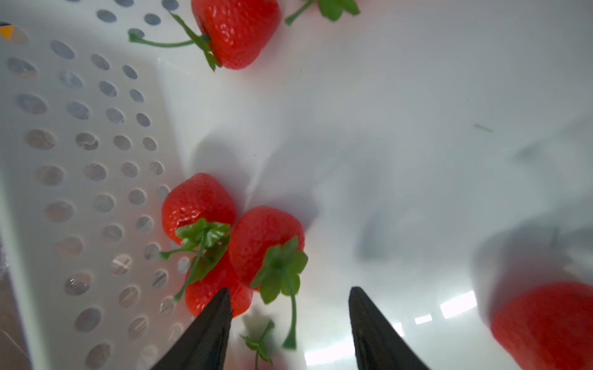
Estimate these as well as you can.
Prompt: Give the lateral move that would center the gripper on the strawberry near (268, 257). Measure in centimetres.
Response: left by 1.0

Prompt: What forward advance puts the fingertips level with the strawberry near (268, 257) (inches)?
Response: 0.2

